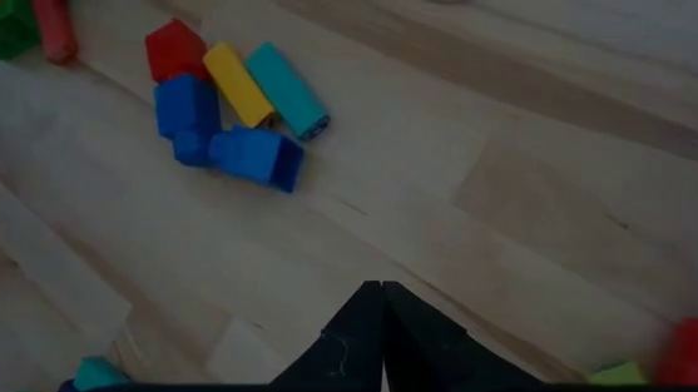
Moving the yellow block at (224, 67) away from the photo's centre by pulling: which side is the puller on, left or right? left
Suppose this photo were printed on window glass so it reads correctly from indoors. Seen from indoors, is the blue block at (295, 100) to the left or right of the chunky green block at (3, 31)? right
If the photo is rotated 90 degrees clockwise, which ends up farther left: the blue block at (295, 100) or the chunky green block at (3, 31)? the blue block
With x increasing to the right across the image, is the x-coordinate of the chunky green block at (3, 31) less than that of the blue block at (295, 100)? yes
